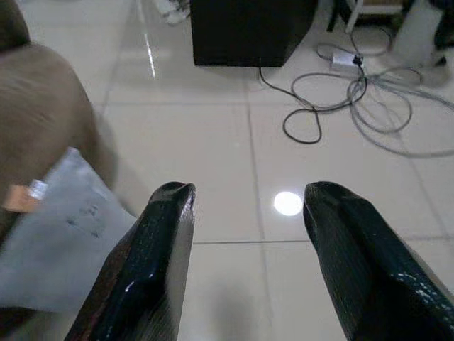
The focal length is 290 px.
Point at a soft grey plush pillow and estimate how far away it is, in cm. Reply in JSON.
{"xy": [54, 252], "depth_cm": 47.0}
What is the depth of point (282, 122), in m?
1.054
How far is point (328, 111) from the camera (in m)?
1.086
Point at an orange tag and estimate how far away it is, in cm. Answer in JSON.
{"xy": [19, 202], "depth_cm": 48.7}
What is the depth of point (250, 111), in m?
1.079
